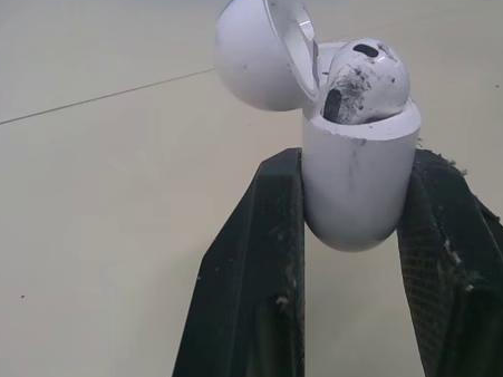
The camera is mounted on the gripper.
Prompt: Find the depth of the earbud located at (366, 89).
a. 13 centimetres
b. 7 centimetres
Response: b

